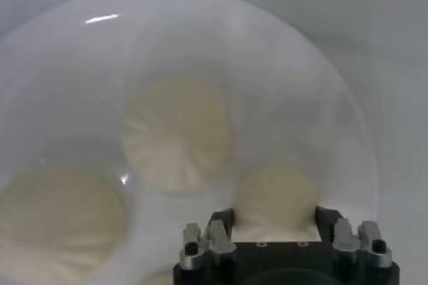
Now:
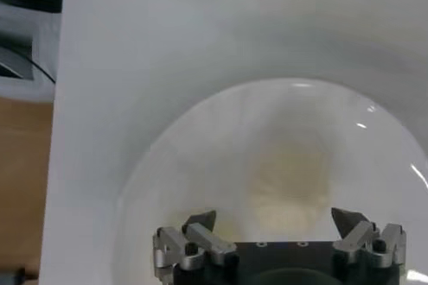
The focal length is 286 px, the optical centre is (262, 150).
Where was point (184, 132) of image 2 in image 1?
[29, 52]
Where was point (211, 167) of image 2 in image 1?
[78, 104]
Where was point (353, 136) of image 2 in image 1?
[264, 67]
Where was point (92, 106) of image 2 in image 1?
out of view
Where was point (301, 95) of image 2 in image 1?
[191, 9]
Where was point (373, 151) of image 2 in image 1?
[291, 88]
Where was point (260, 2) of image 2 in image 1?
out of view
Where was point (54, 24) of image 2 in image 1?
out of view
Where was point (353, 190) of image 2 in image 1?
[268, 137]
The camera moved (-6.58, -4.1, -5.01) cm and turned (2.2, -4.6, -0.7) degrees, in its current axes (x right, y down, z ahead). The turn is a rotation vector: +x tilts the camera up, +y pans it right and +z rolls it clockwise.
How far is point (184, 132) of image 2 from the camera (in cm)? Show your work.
Same point in image 1: (29, 52)
Lens distortion: small
With the camera's turn undone = (29, 52) rotated by (-2.2, 4.6, 0.7) degrees = (68, 67)
Parallax in x = 68 − 184 = -116 px
Pixels from centre = 68 − 262 = -194 px
Depth = (focal length × move right − pixels from centre × move ahead) / parallax = (286 × (-6.58) − (-194) × (-5.01)) / (-116) = (-1881.88 − 971.94) / (-116) = -2853.82 / (-116) = 24.6 cm
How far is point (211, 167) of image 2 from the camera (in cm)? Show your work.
Same point in image 1: (78, 104)
Lens distortion: small
With the camera's turn undone = (78, 104) rotated by (-2.2, 4.6, 0.7) degrees = (110, 115)
Parallax in x = 110 − 211 = -101 px
Pixels from centre = 110 − 262 = -152 px
Depth = (focal length × move right − pixels from centre × move ahead) / parallax = (286 × (-6.58) − (-152) × (-5.01)) / (-101) = (-1881.88 − 761.52) / (-101) = -2643.4 / (-101) = 26.2 cm
